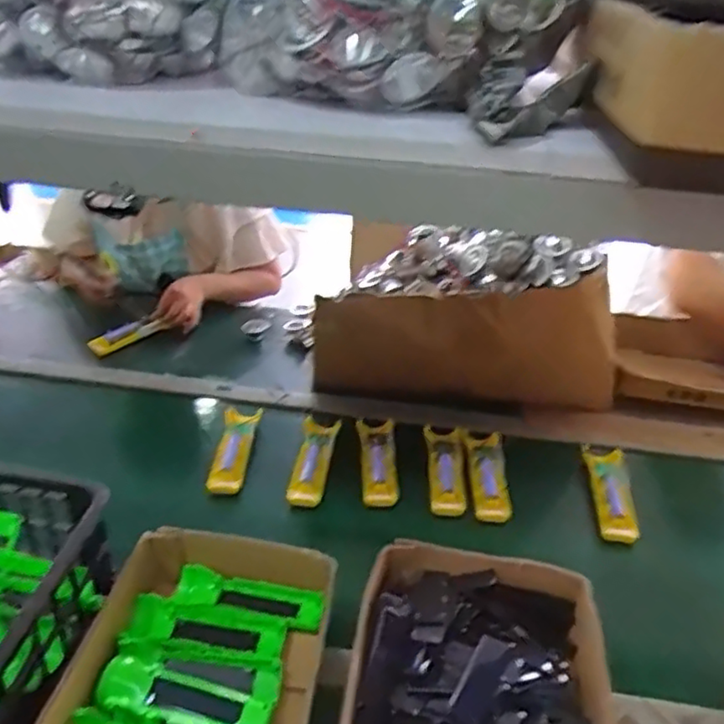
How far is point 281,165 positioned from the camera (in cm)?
44.8

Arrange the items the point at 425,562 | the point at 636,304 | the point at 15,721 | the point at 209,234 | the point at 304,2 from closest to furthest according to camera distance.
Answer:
1. the point at 304,2
2. the point at 15,721
3. the point at 425,562
4. the point at 209,234
5. the point at 636,304

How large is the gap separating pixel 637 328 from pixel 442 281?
0.55 metres

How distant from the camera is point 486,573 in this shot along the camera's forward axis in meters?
0.73

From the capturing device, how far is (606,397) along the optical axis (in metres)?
1.07

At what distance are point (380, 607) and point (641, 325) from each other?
0.89 m

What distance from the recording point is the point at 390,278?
1.05 metres

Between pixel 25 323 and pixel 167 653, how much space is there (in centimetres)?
78.7

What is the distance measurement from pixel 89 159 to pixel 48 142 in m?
0.03

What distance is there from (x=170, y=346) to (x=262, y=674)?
27.14 inches

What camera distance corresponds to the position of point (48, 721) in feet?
1.85

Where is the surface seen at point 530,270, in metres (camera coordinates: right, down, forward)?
(0.237, -0.130, 0.910)

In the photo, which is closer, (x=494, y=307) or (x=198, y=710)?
(x=198, y=710)

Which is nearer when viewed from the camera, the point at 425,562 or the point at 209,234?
the point at 425,562

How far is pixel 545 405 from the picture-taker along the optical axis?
108.0cm

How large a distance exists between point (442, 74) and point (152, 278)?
0.97 meters

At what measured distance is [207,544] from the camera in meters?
0.72

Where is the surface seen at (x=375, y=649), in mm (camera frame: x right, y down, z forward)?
(13, 271, 638)

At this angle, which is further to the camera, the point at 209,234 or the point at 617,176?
the point at 209,234

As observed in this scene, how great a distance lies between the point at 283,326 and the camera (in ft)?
4.11

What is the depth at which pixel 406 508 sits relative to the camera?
894 mm

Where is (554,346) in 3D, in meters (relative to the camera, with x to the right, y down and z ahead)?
(0.291, -0.025, 0.988)

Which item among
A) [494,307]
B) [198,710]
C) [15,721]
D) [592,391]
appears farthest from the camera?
[592,391]
